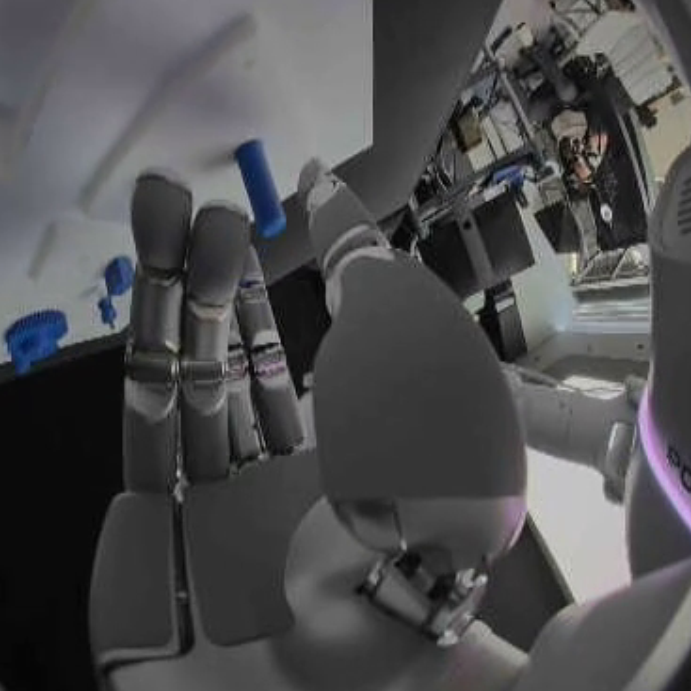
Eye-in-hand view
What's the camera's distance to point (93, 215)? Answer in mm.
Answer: It's about 84 millimeters away.
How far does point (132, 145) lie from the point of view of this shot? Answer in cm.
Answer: Estimated at 6.9 centimeters.
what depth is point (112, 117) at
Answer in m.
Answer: Looks like 0.052 meters.
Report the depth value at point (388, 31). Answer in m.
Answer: Roughly 0.092 meters from the viewpoint.
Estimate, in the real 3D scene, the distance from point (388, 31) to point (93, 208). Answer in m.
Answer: About 0.177 meters, straight-line.
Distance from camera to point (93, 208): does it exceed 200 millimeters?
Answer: Nope.
